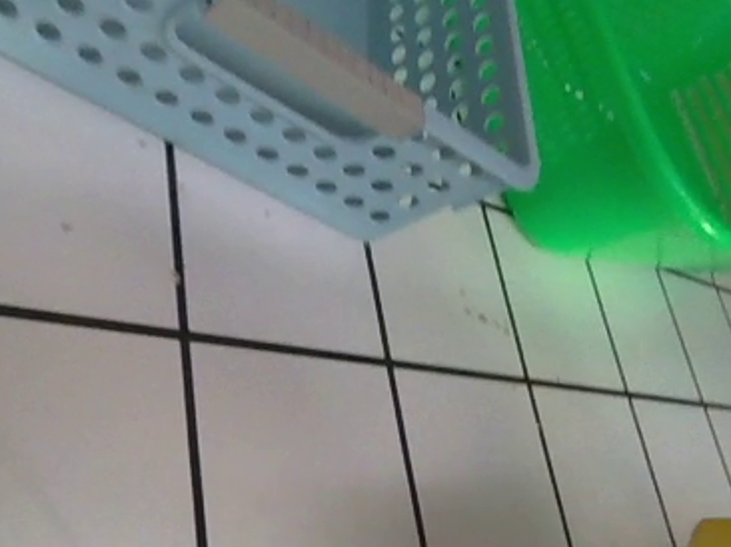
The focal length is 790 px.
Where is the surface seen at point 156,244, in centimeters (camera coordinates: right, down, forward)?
(-7.2, -1.0, 26.5)

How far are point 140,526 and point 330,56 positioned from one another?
0.15 meters

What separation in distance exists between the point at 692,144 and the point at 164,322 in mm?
568

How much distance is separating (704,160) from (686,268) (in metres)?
0.14

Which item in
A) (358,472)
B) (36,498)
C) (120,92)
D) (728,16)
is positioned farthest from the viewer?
(728,16)

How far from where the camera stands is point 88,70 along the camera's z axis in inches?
9.87

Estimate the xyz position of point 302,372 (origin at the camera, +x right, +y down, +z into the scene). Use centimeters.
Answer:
(-2.4, 3.6, 29.1)

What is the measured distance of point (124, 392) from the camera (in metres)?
0.23

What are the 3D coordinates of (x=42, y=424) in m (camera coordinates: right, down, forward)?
(-0.090, 0.042, 0.212)

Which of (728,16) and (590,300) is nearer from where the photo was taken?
(590,300)

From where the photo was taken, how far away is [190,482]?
0.24m

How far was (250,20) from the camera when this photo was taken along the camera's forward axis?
0.712ft

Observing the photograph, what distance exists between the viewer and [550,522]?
365 mm

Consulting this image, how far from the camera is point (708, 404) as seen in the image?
54.4cm

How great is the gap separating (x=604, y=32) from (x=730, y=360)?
1.065ft

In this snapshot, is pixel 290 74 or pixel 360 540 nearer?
pixel 290 74

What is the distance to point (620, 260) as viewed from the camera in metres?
0.51

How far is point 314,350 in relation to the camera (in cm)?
30.0

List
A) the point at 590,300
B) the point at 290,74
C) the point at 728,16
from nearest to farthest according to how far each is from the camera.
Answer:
the point at 290,74
the point at 590,300
the point at 728,16

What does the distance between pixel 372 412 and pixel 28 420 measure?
138 mm

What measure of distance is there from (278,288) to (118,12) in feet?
0.38

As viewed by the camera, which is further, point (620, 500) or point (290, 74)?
point (620, 500)

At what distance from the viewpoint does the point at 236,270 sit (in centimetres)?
28.7
